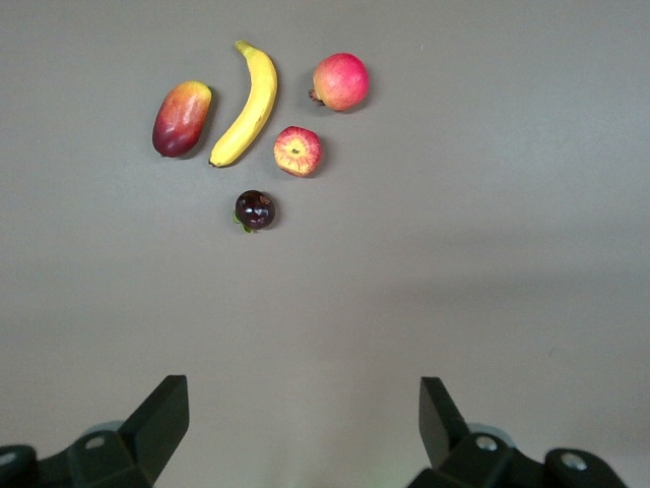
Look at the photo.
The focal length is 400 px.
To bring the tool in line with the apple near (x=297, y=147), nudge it left.
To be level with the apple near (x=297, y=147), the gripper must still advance 411 millimetres.
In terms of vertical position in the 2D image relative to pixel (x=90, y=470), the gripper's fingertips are further up.
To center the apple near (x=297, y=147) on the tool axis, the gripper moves 35 millimetres left and 169 millimetres up.
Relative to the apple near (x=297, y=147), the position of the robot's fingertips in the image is lower.
